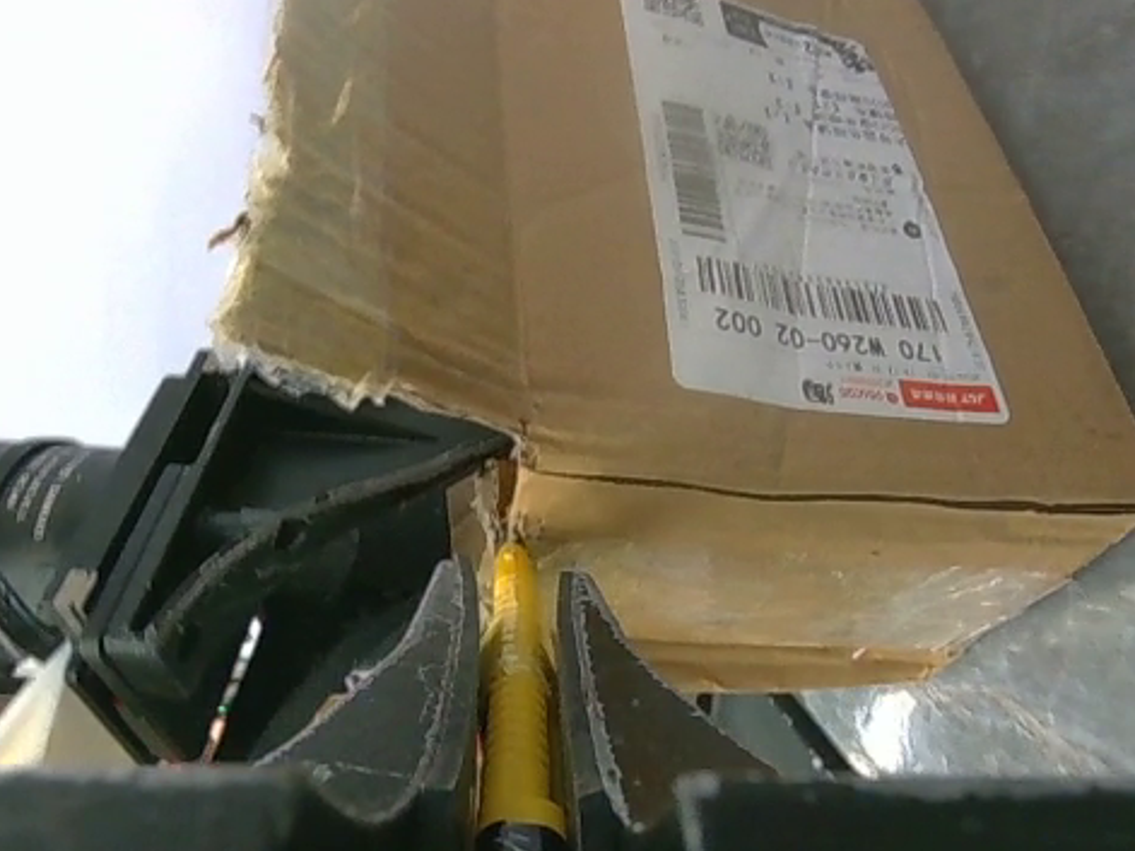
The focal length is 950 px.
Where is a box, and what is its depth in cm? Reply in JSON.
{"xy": [634, 184], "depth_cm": 20.7}
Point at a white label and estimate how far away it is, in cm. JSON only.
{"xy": [813, 280], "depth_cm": 20.6}
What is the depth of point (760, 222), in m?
0.212
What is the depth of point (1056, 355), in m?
0.203
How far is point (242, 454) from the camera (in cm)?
23.6
